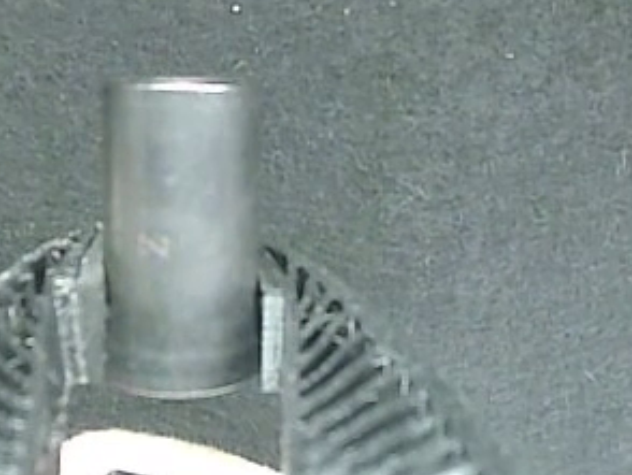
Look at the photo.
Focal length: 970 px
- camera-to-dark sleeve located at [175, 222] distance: 110 mm
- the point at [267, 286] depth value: 122 mm
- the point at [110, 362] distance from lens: 117 mm
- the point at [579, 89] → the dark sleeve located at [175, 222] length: 119 mm
